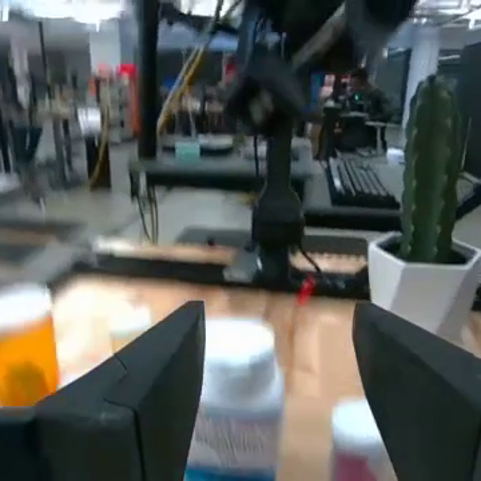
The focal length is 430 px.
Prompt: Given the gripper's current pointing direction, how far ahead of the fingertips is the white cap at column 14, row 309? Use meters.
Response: 0.134 meters

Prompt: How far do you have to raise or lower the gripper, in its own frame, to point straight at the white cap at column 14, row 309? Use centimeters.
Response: 7.0 centimeters down

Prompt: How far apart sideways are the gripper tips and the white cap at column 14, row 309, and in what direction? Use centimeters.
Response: 14.8 centimeters to the left

